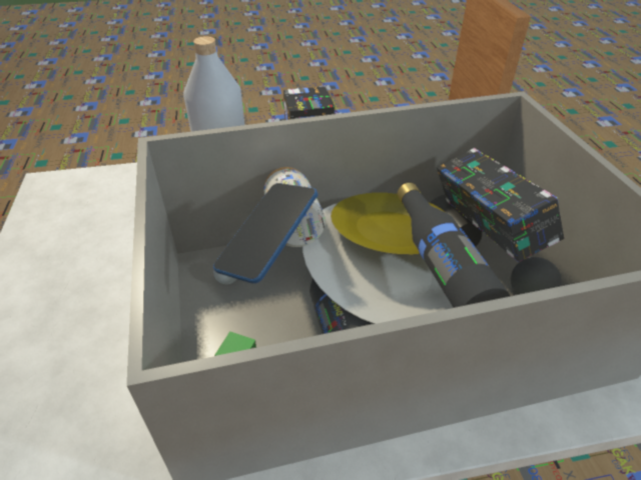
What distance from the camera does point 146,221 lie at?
0.571 m

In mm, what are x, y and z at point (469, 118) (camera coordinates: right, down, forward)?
(238, -195, 793)

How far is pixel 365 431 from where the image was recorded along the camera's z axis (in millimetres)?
568

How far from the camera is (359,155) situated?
78.9cm

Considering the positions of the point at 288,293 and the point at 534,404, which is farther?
the point at 288,293

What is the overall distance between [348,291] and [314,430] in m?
0.188

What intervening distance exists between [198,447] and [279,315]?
26.2 cm

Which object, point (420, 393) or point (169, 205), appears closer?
point (420, 393)

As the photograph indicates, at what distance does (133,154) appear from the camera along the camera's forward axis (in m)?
2.546

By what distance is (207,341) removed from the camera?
27.60 inches

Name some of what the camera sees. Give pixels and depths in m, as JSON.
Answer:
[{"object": "box", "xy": [502, 204], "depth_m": 0.638}, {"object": "bottle", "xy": [450, 253], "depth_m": 0.577}, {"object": "ball", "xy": [535, 275], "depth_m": 0.710}, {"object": "plate", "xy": [376, 222], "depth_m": 0.750}]

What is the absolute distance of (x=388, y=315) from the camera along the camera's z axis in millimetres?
640

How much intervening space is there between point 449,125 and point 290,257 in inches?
13.14

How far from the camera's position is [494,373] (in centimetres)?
55.0

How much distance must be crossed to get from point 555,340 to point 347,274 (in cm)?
27.2

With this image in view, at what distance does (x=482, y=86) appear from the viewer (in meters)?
1.777

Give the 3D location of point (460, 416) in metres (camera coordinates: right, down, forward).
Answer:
(0.170, 0.215, 0.604)

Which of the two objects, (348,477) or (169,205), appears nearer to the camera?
(348,477)
